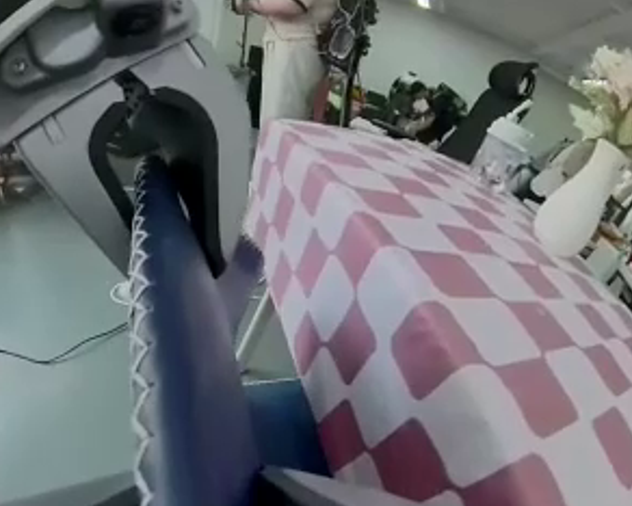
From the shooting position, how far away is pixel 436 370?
0.795 feet

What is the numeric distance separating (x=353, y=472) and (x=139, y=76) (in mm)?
382

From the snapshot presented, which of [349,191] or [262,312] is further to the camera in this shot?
[262,312]

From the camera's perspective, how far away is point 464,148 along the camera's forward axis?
4.600 feet

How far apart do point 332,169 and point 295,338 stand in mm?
246

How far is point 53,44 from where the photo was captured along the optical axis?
0.285ft

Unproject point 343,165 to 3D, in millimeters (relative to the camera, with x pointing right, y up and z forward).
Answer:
(41, 128, 491)

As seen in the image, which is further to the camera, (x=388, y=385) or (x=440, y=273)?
(x=440, y=273)

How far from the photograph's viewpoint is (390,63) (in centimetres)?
580.9

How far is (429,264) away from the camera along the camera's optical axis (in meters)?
0.328

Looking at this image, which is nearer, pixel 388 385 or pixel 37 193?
pixel 388 385

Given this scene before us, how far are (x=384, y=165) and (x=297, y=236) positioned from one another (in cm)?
20.3

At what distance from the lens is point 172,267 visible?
0.381 ft

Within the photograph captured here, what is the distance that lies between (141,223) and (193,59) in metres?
0.078

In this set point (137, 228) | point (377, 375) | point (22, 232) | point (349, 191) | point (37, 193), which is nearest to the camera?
point (137, 228)

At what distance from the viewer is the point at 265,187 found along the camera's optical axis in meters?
0.630

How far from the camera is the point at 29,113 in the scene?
9.2cm

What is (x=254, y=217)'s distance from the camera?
67.6 centimetres

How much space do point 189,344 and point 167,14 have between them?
0.440 feet

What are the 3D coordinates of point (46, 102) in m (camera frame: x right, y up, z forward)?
(-0.098, 0.064, 0.096)

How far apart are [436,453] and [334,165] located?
381 millimetres

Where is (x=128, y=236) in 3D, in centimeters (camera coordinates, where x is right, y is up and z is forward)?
(-8.1, 1.0, 12.9)

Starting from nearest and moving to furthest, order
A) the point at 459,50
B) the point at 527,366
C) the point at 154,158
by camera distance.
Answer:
1. the point at 154,158
2. the point at 527,366
3. the point at 459,50
